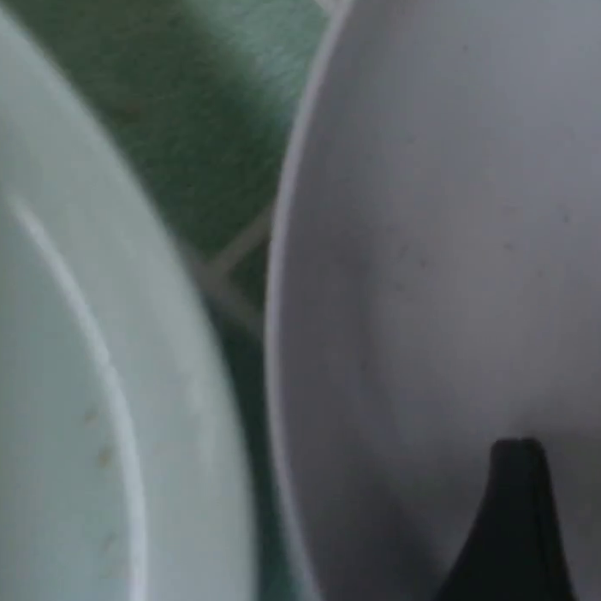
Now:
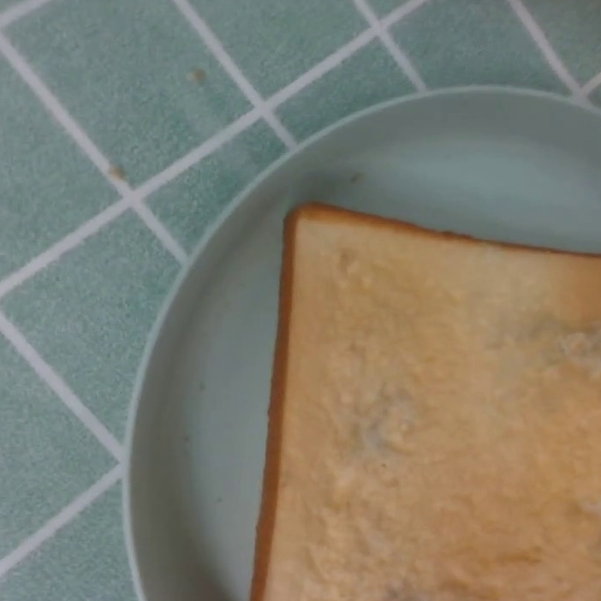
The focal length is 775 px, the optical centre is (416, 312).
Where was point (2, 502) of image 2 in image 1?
out of view
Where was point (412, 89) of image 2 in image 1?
out of view
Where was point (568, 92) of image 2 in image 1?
out of view
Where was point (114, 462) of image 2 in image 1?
out of view
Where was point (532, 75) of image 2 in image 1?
out of view
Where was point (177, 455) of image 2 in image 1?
out of view
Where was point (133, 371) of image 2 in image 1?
out of view
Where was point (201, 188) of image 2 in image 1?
out of view
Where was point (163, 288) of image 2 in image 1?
out of view
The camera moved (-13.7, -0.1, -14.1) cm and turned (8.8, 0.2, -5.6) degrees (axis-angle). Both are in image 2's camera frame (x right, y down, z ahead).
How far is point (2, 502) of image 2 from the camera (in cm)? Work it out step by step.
In image 1: out of view, so can't triangulate
Depth by eye ≈ 18.0 cm
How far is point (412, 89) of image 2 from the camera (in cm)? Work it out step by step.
In image 1: out of view, so can't triangulate
Depth by eye ≈ 22.2 cm
